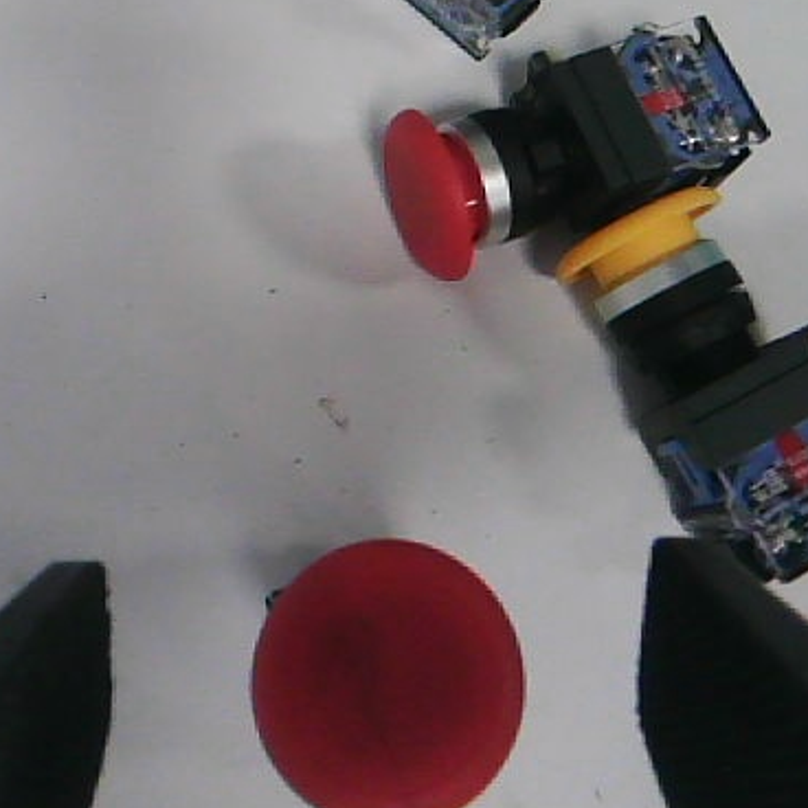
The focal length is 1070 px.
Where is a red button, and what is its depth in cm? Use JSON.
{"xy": [389, 668], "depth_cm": 14.3}
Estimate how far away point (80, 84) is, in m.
0.24
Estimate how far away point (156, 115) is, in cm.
23.7
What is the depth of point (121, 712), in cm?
20.3
